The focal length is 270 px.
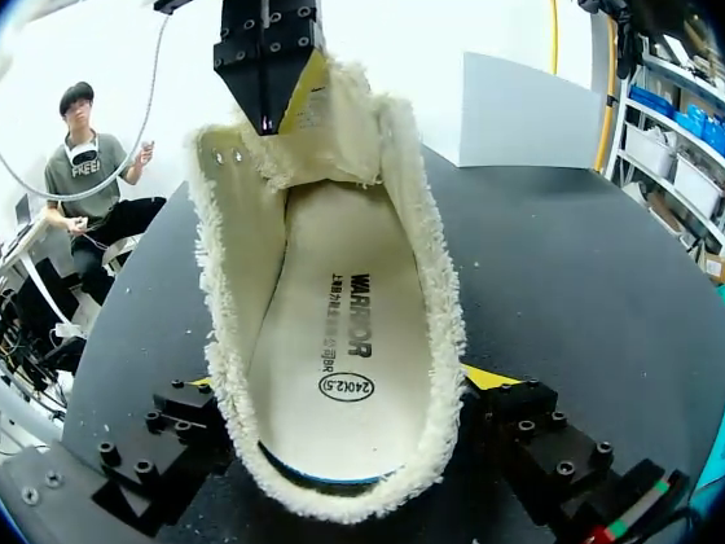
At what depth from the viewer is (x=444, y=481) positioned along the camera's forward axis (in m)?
0.080

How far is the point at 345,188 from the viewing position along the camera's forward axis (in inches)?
6.40

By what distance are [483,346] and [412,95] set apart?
378 mm

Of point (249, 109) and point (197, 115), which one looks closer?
point (249, 109)

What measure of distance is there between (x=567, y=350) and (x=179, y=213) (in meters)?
0.378

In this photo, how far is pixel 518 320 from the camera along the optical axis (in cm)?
13.4

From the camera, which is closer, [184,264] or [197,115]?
[184,264]

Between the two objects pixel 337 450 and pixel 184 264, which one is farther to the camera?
pixel 184 264

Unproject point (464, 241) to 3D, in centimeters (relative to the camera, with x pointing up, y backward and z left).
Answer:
(2.2, -18.9, -7.4)

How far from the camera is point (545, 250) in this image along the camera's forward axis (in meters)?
0.176

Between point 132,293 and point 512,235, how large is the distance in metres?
0.314

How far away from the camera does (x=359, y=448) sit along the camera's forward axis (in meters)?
0.066

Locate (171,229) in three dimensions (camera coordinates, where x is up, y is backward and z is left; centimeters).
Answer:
(4.5, -23.6, 20.2)

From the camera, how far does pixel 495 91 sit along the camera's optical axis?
0.233 metres

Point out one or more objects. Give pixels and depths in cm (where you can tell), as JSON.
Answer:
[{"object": "tongue", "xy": [329, 134]}, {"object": "insole", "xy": [343, 341], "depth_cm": 10.2}]

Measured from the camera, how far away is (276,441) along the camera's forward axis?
0.213ft

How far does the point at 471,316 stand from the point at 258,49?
164mm

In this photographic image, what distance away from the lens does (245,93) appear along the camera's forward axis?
0.285 feet
